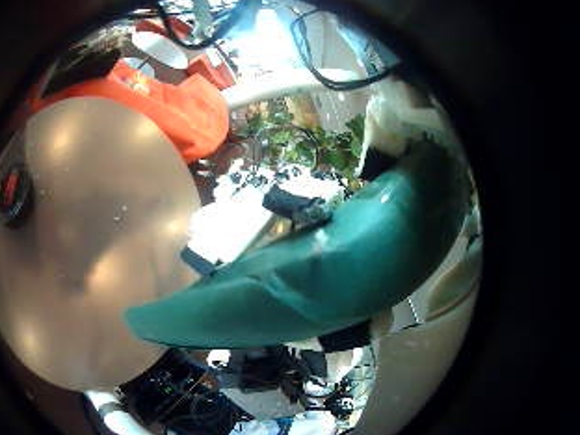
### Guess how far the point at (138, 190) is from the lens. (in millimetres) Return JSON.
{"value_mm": 250}

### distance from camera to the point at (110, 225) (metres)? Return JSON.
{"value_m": 0.149}

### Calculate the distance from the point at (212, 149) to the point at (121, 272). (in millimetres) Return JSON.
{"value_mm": 1581}

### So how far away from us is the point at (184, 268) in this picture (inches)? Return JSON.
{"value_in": 15.6}

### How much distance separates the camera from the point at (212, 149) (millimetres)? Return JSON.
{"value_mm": 1361}

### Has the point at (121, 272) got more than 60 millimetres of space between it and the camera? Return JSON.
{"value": true}

